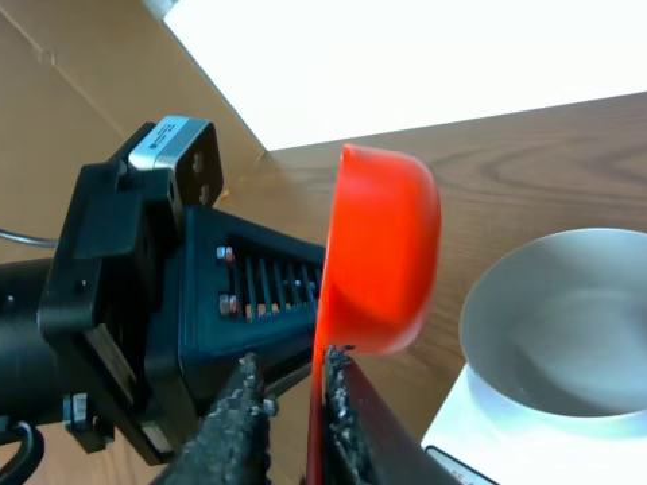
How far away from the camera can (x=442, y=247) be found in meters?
0.463

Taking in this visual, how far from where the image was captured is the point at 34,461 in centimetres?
11.7

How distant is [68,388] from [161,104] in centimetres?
86.2

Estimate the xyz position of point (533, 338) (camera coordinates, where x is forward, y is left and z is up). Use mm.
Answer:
(292, -133, -62)

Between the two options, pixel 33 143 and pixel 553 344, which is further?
pixel 33 143

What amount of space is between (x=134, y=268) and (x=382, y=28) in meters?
0.566

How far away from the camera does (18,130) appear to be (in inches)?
28.45

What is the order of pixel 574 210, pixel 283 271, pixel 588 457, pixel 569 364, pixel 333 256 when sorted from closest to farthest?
1. pixel 333 256
2. pixel 283 271
3. pixel 588 457
4. pixel 569 364
5. pixel 574 210

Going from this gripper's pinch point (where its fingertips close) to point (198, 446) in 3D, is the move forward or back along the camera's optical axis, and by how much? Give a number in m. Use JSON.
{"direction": "back", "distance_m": 0.031}

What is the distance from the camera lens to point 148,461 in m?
0.148

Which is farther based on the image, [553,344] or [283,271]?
[553,344]

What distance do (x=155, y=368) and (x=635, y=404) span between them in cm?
24.5

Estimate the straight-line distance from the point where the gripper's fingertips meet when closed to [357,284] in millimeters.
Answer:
31

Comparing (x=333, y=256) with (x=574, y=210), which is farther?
(x=574, y=210)

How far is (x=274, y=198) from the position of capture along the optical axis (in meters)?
0.803

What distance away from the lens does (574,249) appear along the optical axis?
0.920 feet

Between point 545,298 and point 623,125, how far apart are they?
0.249m

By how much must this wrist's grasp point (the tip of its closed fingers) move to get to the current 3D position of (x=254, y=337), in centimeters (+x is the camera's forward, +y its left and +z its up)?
(2.9, 1.1, 0.7)

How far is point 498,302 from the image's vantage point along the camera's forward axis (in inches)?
11.57

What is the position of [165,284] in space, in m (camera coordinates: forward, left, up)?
(0.127, 0.048, -0.013)

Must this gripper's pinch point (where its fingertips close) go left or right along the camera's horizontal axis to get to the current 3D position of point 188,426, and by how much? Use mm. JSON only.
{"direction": "left", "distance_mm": 33}

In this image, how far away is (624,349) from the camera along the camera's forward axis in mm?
261

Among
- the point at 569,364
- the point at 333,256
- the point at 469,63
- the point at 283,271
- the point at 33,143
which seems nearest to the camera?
the point at 333,256

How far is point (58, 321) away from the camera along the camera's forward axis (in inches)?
3.61

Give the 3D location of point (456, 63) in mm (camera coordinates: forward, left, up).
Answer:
(556, -163, 222)

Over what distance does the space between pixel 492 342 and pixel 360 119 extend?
533mm

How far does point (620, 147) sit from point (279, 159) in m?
0.635
